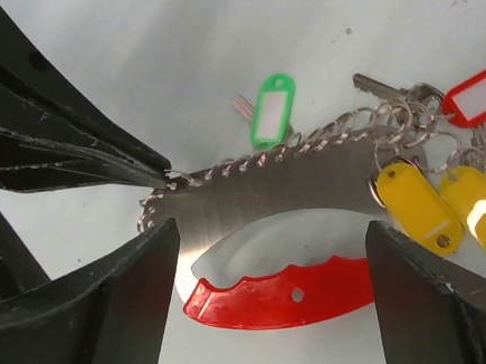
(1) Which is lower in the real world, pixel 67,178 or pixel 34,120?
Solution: pixel 67,178
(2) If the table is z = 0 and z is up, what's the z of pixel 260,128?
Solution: about 0.0 cm
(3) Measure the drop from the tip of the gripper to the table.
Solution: about 8.4 cm
